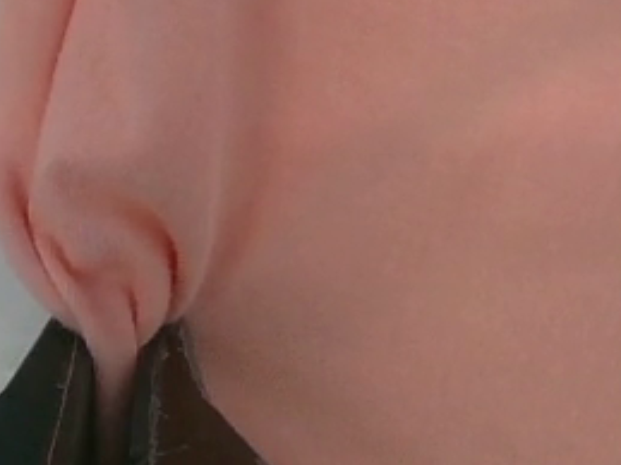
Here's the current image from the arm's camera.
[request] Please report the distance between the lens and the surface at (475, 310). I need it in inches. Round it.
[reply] ~6 in.
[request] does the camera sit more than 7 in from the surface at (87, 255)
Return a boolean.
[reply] False
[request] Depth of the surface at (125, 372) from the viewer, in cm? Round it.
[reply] ~11 cm.
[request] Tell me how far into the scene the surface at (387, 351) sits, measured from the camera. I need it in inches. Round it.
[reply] ~6 in.
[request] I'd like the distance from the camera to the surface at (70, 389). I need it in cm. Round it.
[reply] ~10 cm.
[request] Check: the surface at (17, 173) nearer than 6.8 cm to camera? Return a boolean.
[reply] False
